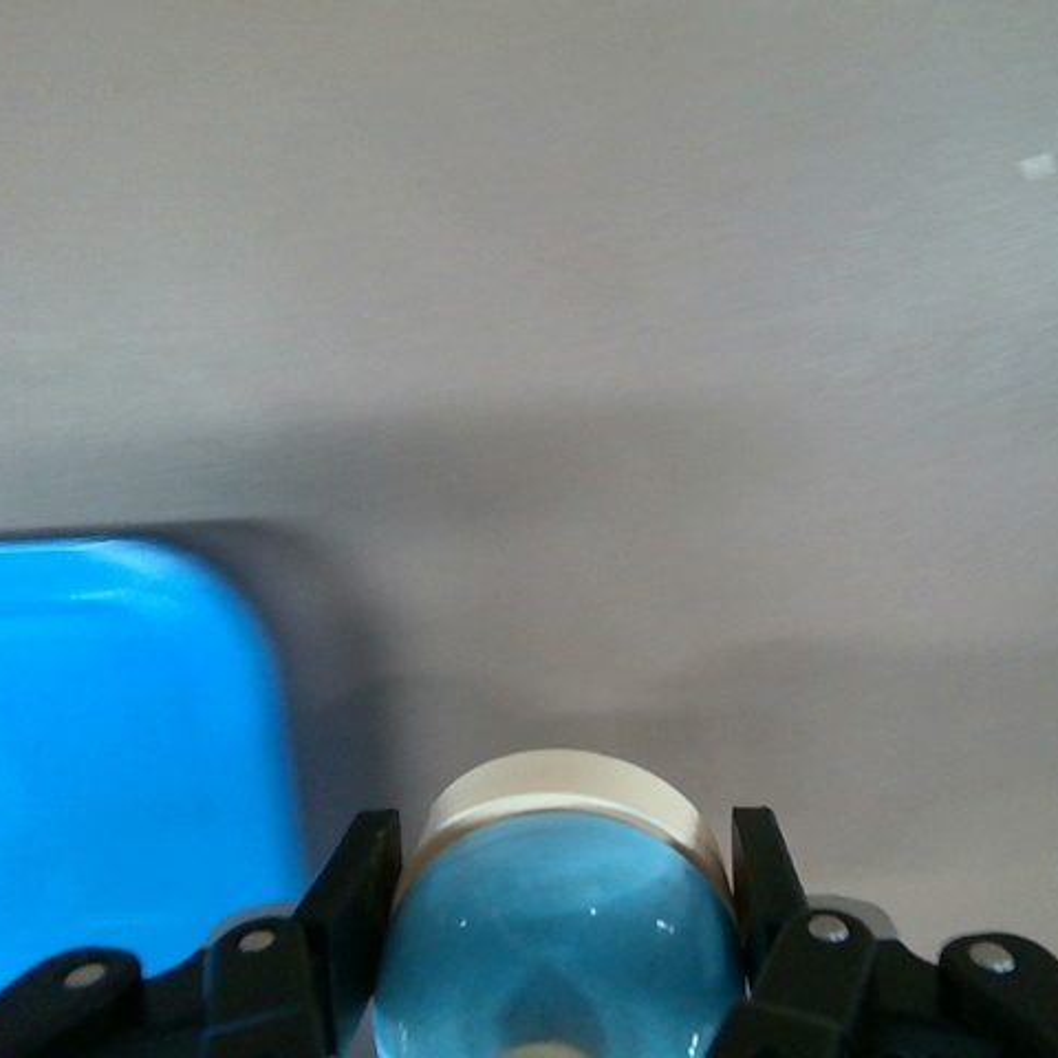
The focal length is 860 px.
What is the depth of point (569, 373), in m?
0.210
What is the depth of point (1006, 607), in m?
0.213
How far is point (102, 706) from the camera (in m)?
0.230
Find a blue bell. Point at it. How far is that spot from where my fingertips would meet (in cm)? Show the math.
Where the fingertips would meet: pixel (563, 842), depth ≈ 16.4 cm
Blue bell: pixel (563, 951), depth ≈ 11.5 cm
Ahead = object depth - fingertip depth = 11.5 - 16.4 = -4.9 cm
Right of the fingertips ≈ 0.3 cm
Down from the fingertips ≈ -0.3 cm
Straight-line distance = √(ahead² + right² + down²) = √((-4.9)² + 0.3² + (-0.3)²) = 4.9 cm
